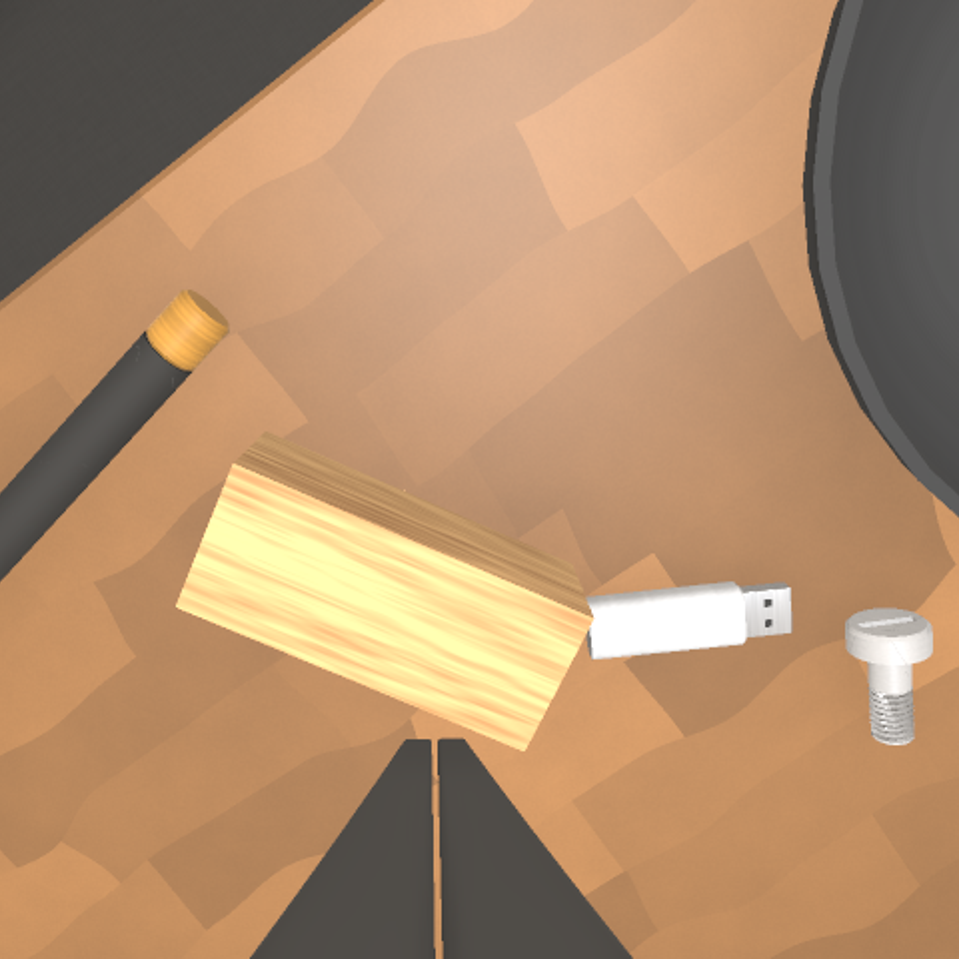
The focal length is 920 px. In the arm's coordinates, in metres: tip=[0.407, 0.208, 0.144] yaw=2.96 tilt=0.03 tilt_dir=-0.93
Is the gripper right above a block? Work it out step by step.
Block: pixel (388, 590)
Where the gripper would land: (438, 611)
Offset right in the picture ≈ -0.011 m
Offset up in the picture ≈ 0.005 m
Picture right, in the arm's axes = (cos(yaw), sin(yaw)) = (cos(2.96), sin(2.96)) = (-0.984, 0.181)
Picture up, in the arm's axes = (-sin(yaw), cos(yaw)) = (-0.181, -0.984)
Move = offset right × picture right + offset up × picture up = -0.011 × (-0.984, 0.181) + 0.005 × (-0.181, -0.984) = (0.010, -0.007) m
Target = tip + move = (0.407, 0.208) + (0.010, -0.007) = (0.417, 0.201) m
Distance to move = √(0.010² + (-0.007)²) = 0.012 m
Lined up (within 0.02 m)? 0.012 < 0.02, so yes
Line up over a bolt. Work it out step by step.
Bolt: pixel (890, 666)
Where the gripper would land: (438, 611)
Offset right in the picture ≈ 0.108 m
Offset up in the picture ≈ -0.024 m
Picture right, in the arm's axes = (cos(yaw), sin(yaw)) = (cos(2.96), sin(2.96)) = (-0.984, 0.181)
Picture up, in the arm's axes = (-sin(yaw), cos(yaw)) = (-0.181, -0.984)
Move = offset right × picture right + offset up × picture up = 0.108 × (-0.984, 0.181) + (-0.024) × (-0.181, -0.984) = (-0.102, 0.043) m
Target = tip + move = (0.407, 0.208) + (-0.102, 0.043) = (0.305, 0.251) m
Distance to move = √((-0.102)² + 0.043²) = 0.111 m
Lined up to begin with (within 0.02 m)? 0.111 ≥ 0.02, so no
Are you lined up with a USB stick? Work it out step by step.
USB stick: pixel (686, 618)
Where the gripper would land: (438, 611)
Offset right in the picture ≈ 0.059 m
Offset up in the picture ≈ -0.013 m
Picture right, in the arm's axes = (cos(yaw), sin(yaw)) = (cos(2.96), sin(2.96)) = (-0.984, 0.181)
Picture up, in the arm's axes = (-sin(yaw), cos(yaw)) = (-0.181, -0.984)
Move = offset right × picture right + offset up × picture up = 0.059 × (-0.984, 0.181) + (-0.013) × (-0.181, -0.984) = (-0.056, 0.023) m
Target = tip + move = (0.407, 0.208) + (-0.056, 0.023) = (0.351, 0.231) m
Distance to move = √((-0.056)² + 0.023²) = 0.061 m
Lined up (within 0.02 m)? 0.061 ≥ 0.02, so no
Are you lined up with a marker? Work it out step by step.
Marker: pixel (48, 484)
Where the gripper would land: (438, 611)
Offset right in the picture ≈ -0.091 m
Offset up in the picture ≈ 0.024 m
Picture right, in the arm's axes = (cos(yaw), sin(yaw)) = (cos(2.96), sin(2.96)) = (-0.984, 0.181)
Picture up, in the arm's axes = (-sin(yaw), cos(yaw)) = (-0.181, -0.984)
Move = offset right × picture right + offset up × picture up = -0.091 × (-0.984, 0.181) + 0.024 × (-0.181, -0.984) = (0.085, -0.040) m
Target = tip + move = (0.407, 0.208) + (0.085, -0.040) = (0.492, 0.168) m
Distance to move = √(0.085² + (-0.040)²) = 0.094 m
Lined up (within 0.02 m)? 0.094 ≥ 0.02, so no
